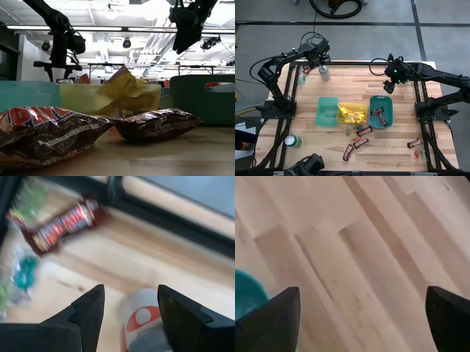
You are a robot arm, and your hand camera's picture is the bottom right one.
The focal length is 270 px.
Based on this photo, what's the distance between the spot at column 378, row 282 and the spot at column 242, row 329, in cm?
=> 25.6 cm.
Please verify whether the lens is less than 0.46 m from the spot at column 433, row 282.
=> Yes.
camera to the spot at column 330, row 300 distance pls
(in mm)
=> 309 mm.
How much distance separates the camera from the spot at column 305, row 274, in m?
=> 0.312 m.
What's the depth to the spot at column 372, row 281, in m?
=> 0.318 m.
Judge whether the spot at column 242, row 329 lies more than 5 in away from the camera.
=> No.
